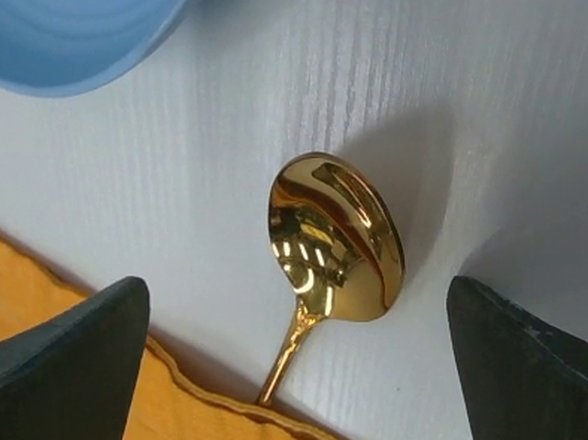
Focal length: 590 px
Sighting down the gripper, is the gold spoon at [335, 240] within 34 millimetres of that line? Answer: Yes.
What's the depth to the gold spoon at [335, 240]? Answer: Around 139 millimetres.
